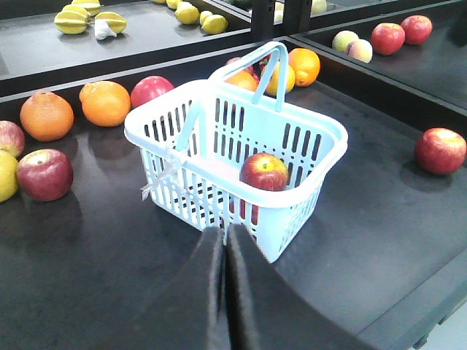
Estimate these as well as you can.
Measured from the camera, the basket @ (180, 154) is forty-two centimetres away.
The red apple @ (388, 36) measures ten centimetres across.
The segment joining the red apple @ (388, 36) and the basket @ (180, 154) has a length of ninety-three centimetres.
